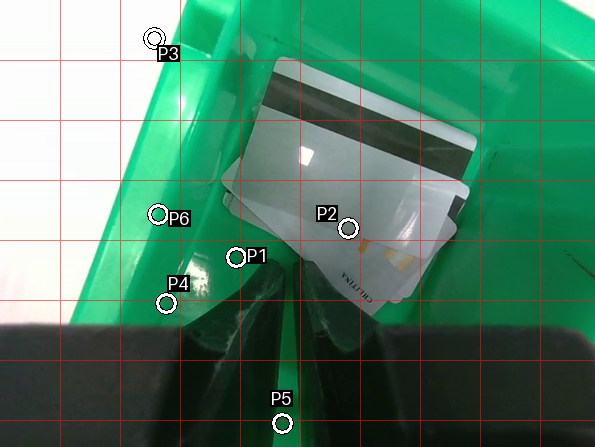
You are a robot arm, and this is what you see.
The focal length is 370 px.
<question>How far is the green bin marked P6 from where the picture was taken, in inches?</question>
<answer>~3.5 in</answer>
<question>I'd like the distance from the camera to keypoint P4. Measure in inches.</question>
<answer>~5.7 in</answer>
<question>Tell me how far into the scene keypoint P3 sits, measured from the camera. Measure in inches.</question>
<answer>~5.4 in</answer>
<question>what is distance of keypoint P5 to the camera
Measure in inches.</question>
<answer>~6.1 in</answer>
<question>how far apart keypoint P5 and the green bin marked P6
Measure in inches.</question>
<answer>~4.4 in</answer>
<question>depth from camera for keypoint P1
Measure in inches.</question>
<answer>~5.9 in</answer>
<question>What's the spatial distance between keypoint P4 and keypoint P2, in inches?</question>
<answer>~3.1 in</answer>
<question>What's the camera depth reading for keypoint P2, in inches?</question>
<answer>~5.8 in</answer>
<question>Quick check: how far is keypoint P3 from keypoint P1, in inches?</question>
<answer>~3.5 in</answer>
